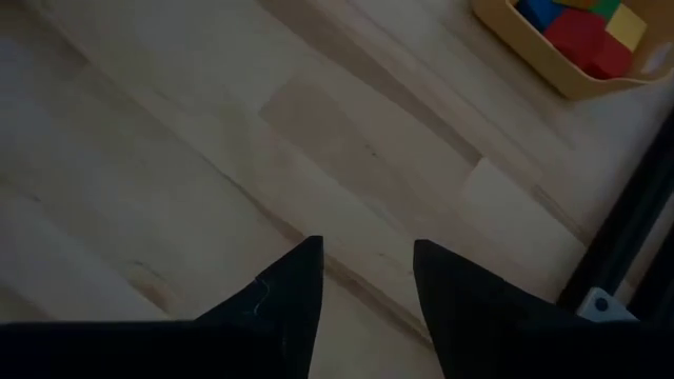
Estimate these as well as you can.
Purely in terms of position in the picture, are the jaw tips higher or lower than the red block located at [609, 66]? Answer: lower
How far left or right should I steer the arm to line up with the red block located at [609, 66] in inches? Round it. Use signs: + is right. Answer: 8
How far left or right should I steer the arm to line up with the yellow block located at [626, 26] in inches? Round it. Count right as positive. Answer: 8
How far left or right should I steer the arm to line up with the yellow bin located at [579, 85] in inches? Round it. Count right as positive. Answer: 7
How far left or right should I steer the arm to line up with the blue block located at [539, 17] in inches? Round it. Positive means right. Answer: 5
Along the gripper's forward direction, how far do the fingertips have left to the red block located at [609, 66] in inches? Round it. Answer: 7
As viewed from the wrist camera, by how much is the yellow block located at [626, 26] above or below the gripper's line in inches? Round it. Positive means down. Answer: -3
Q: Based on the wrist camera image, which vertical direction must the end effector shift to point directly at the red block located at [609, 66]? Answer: up
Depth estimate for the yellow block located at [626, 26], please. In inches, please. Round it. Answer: 11
